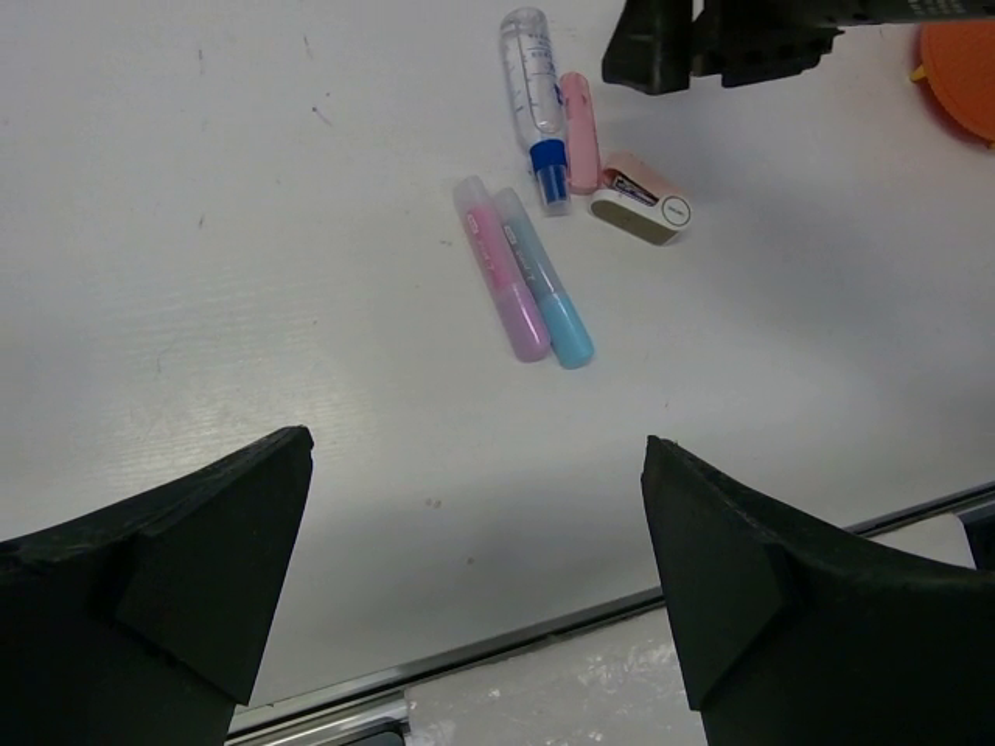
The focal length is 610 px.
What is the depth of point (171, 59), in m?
0.359
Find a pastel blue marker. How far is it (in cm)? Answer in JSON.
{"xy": [571, 342], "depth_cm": 37.3}
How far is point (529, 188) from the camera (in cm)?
40.0
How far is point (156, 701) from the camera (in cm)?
8.5
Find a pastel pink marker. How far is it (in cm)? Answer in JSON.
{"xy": [516, 306], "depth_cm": 36.9}
